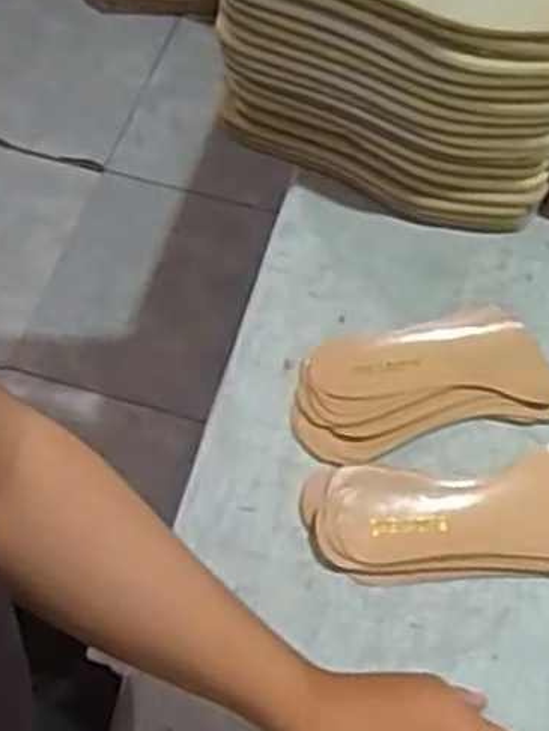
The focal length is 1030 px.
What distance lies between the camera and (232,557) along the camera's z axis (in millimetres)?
621

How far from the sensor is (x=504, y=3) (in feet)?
1.994

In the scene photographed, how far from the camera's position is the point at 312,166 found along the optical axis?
769 millimetres

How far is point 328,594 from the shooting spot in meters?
0.615

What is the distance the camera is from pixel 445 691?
1.732 feet

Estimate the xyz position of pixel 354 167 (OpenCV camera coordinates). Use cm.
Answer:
(5.9, -14.7, 75.6)

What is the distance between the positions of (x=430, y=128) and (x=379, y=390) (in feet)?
0.592

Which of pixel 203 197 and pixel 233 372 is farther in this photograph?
pixel 203 197

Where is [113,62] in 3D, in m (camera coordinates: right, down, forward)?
(-0.296, -0.558, 1.850)

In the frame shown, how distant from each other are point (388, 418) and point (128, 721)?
244 millimetres

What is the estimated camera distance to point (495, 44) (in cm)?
61.3

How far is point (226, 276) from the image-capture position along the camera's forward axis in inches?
64.82

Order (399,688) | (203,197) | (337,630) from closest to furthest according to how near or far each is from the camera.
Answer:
(399,688), (337,630), (203,197)

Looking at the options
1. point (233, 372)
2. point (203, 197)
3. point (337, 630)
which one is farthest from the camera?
point (203, 197)

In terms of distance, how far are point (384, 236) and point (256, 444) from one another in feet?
0.655

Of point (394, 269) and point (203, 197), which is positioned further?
point (203, 197)

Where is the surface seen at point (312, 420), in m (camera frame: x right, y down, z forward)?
(0.024, 0.034, 0.665)

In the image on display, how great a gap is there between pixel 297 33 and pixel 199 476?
295 mm

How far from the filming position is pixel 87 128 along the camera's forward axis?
5.952 ft

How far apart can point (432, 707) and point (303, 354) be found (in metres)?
0.255

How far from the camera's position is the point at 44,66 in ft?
6.129

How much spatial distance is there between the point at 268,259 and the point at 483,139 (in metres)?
0.170

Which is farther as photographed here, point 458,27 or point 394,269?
point 394,269
